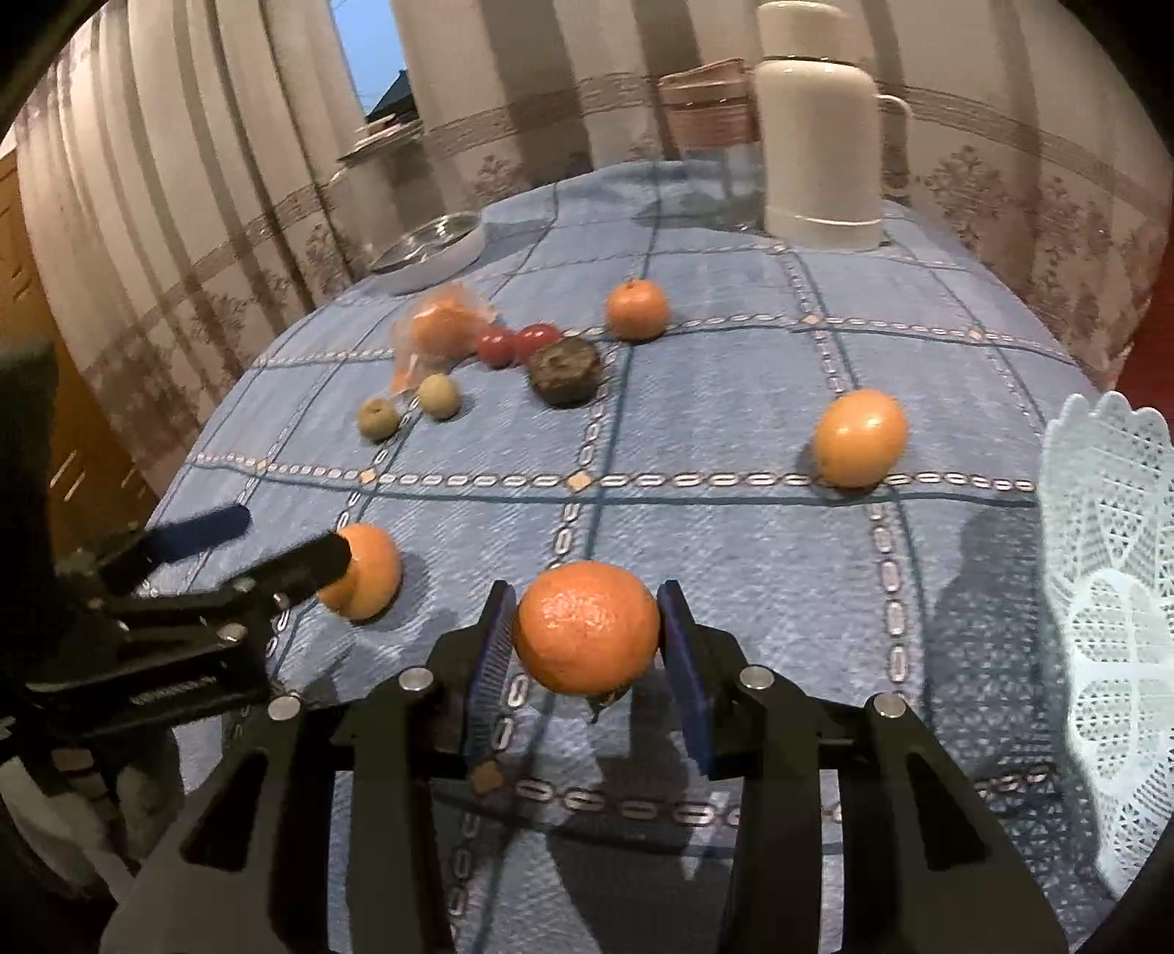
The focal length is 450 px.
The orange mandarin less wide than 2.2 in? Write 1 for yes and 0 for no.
1
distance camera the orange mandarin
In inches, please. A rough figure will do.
around 4 in
